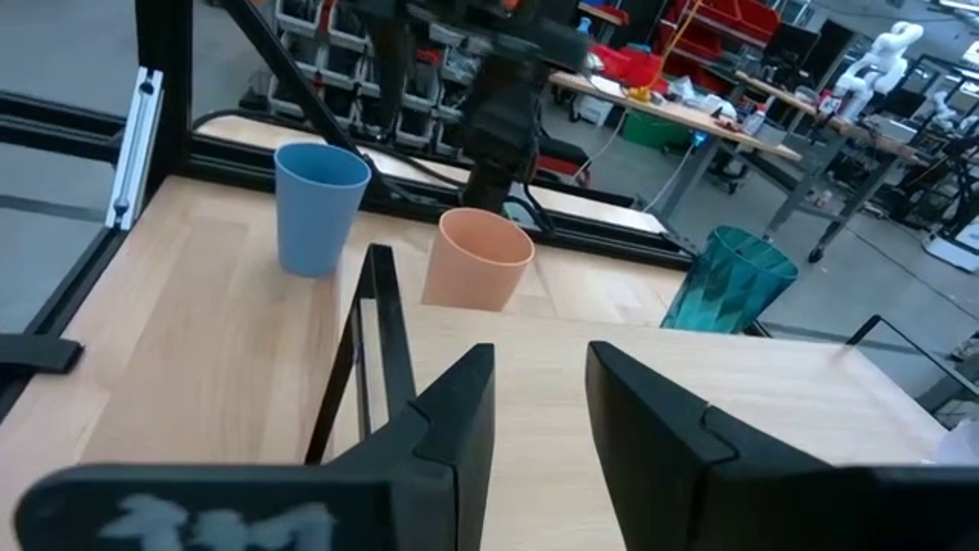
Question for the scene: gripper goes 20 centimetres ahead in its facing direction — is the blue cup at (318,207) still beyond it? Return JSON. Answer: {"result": true}
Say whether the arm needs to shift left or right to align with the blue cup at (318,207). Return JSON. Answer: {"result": "left"}
